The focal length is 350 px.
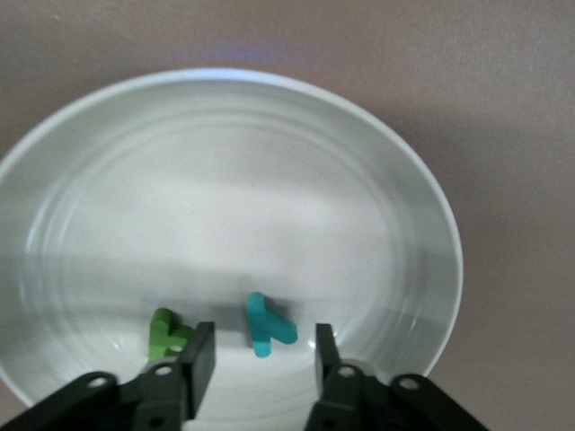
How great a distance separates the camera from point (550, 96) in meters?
0.147

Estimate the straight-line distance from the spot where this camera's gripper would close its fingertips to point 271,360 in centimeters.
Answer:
2.6

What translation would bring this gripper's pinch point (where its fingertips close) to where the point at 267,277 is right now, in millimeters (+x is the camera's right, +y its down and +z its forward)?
(0, -31, 0)

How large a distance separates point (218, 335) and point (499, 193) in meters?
0.153

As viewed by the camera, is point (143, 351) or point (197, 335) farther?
point (143, 351)

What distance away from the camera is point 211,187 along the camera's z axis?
145 mm

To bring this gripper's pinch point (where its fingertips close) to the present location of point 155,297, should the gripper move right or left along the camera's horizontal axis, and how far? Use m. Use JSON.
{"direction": "left", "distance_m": 0.052}

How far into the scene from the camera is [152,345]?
164 millimetres

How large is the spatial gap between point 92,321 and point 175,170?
8.5 cm

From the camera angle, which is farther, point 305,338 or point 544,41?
point 305,338

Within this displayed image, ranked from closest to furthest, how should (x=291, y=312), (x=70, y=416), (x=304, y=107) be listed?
1. (x=70, y=416)
2. (x=304, y=107)
3. (x=291, y=312)

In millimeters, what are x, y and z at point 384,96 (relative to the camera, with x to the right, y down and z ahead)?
(38, -49, 141)

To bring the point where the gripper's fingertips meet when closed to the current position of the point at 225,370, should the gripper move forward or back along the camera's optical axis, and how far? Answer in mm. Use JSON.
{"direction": "forward", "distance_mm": 20}

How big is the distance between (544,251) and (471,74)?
102 mm

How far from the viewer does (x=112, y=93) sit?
10.6 cm

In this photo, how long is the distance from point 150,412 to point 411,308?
0.122 meters

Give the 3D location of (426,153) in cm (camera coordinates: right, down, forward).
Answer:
(6.0, -2.8, 15.2)

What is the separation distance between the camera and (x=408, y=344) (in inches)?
6.73

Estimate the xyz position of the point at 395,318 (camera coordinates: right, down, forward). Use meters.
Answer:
(0.052, 0.050, 0.171)

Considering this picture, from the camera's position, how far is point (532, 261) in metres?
0.180

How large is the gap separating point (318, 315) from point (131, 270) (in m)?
0.091

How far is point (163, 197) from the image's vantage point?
144mm

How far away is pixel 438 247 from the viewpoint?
0.147m

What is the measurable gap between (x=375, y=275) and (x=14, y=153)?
0.149 metres

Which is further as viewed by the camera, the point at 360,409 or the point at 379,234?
the point at 379,234

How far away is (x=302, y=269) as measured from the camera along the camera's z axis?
6.44 inches

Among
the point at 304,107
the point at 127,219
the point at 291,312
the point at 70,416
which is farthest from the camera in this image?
the point at 291,312
